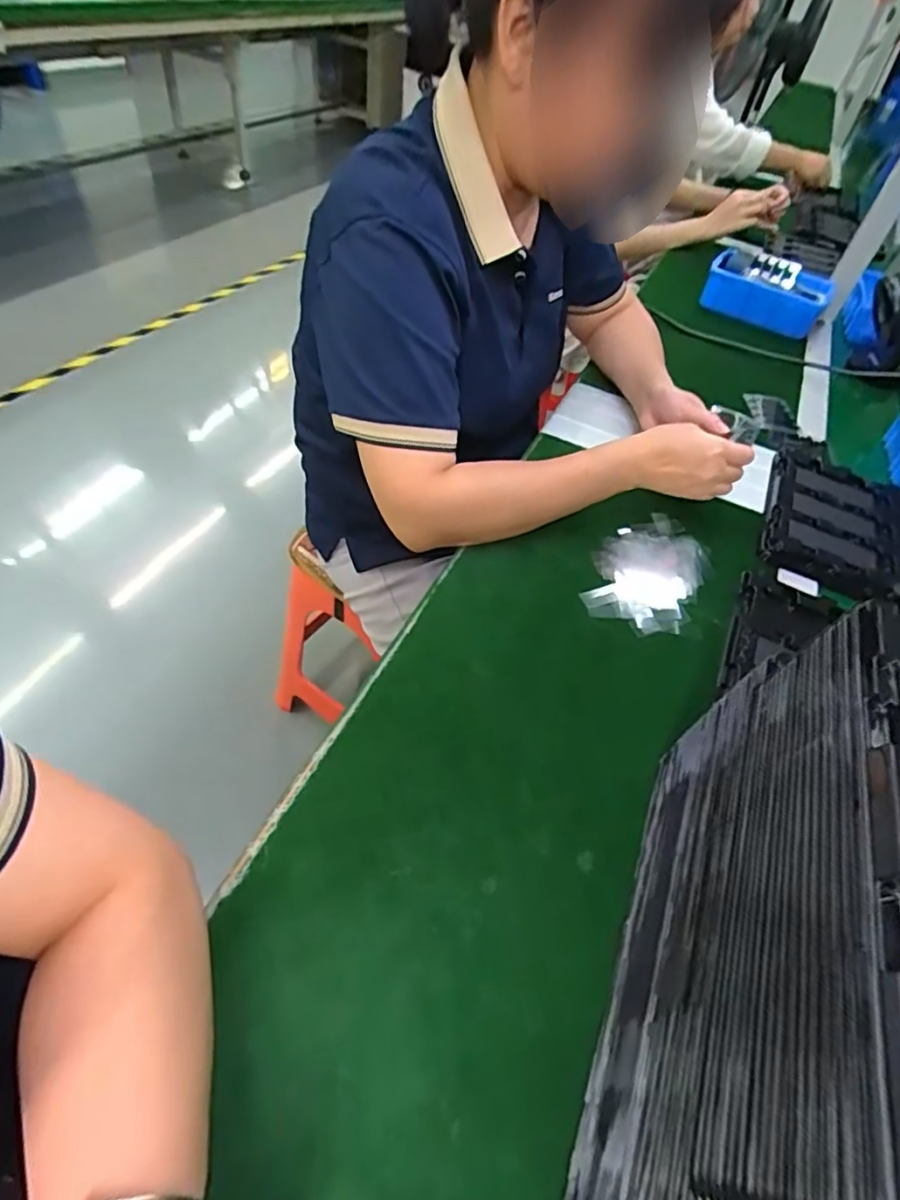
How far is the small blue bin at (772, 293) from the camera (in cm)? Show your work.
Opposite edges: (708, 271), (822, 311)
Actual size ~ 21.6 cm
Apparent size = sqrt((822 - 708)**2 + (311 - 271)**2) = 121 px
Focal length ~ 590 px
Distance from the camera = focal length * actual size / apparent size = 590 * 21.6 / 121 = 105.3 cm
